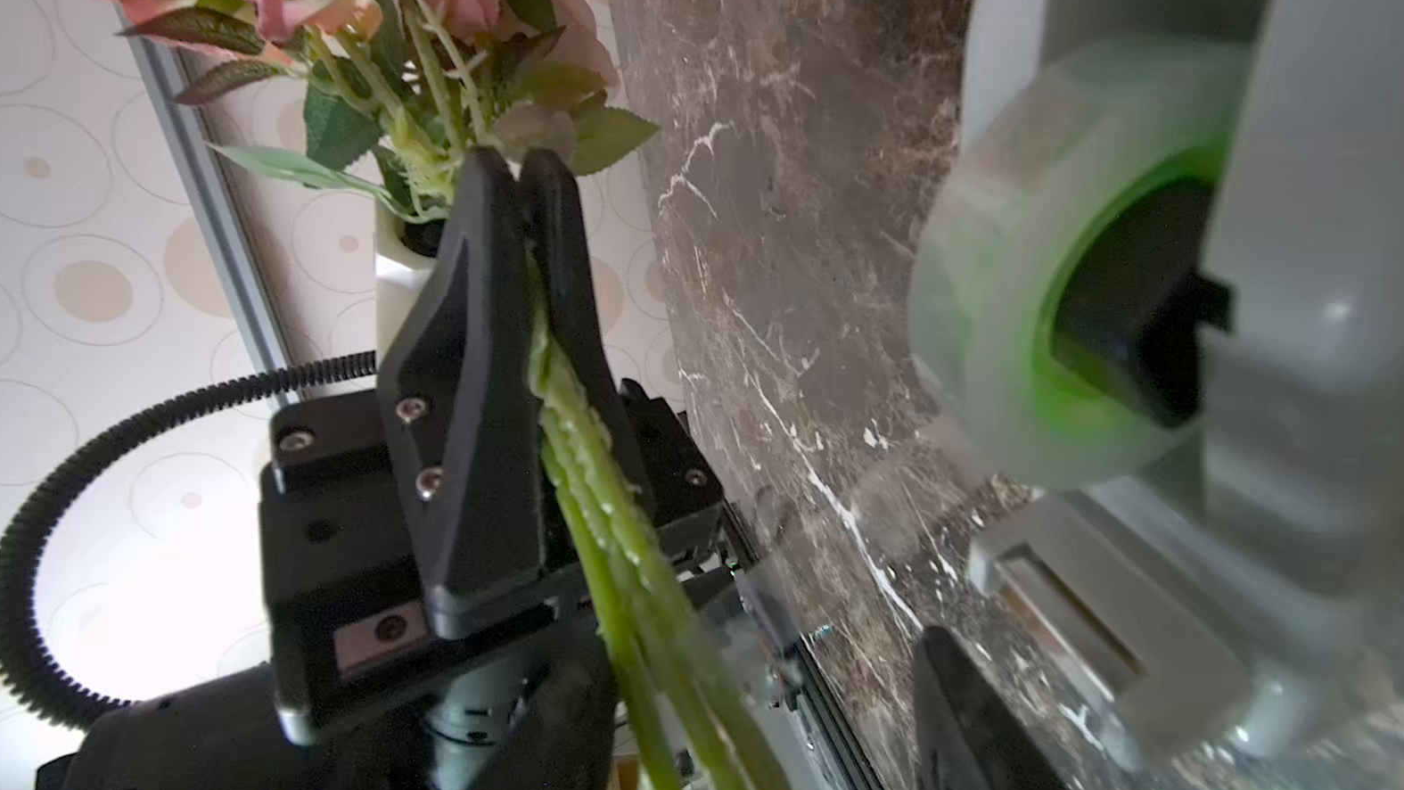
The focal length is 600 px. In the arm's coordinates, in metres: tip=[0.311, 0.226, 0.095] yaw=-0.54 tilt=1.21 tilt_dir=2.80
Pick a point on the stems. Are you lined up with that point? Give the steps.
Stems: pixel (712, 716)
Spot straight below the gripper: (985, 572)
Error right in the picture ~ 0.005 m (measured parallel to the ground, though from here the point appears left of the landing spot)
Error up in the picture ~ 0.002 m
Picture right, in the arm's axes = (cos(yaw), sin(yaw)) = (cos(-0.54), sin(-0.54)) = (0.858, -0.514)
Picture up, in the arm's axes = (-sin(yaw), cos(yaw)) = (0.514, 0.858)
Move = error right * picture right + error up * picture up = 0.005 * (0.858, -0.514) + 0.002 * (0.514, 0.858) = (0.005, -0.001) m
Goal = tip + move = (0.311, 0.226) + (0.005, -0.001) = (0.316, 0.225) m
Length of the move = sqrt(0.005**2 + (-0.001)**2) = 0.005 m
Lined up (within 0.02 m)? 0.005 < 0.02, so yes
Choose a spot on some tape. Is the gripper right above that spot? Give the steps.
Tape: pixel (1298, 251)
Spot straight below the gripper: (985, 572)
Error right in the picture ~ 0.019 m
Error up in the picture ~ 0.073 m
Picture right, in the arm's axes = (cos(yaw), sin(yaw)) = (cos(-0.54), sin(-0.54)) = (0.858, -0.514)
Picture up, in the arm's axes = (-sin(yaw), cos(yaw)) = (0.514, 0.858)
Move = error right * picture right + error up * picture up = 0.019 * (0.858, -0.514) + 0.073 * (0.514, 0.858) = (0.054, 0.053) m
Goal = tip + move = (0.311, 0.226) + (0.054, 0.053) = (0.365, 0.279) m
Length of the move = sqrt(0.054**2 + 0.053**2) = 0.076 m
Lined up (within 0.02 m)? 0.076 >= 0.02, so no
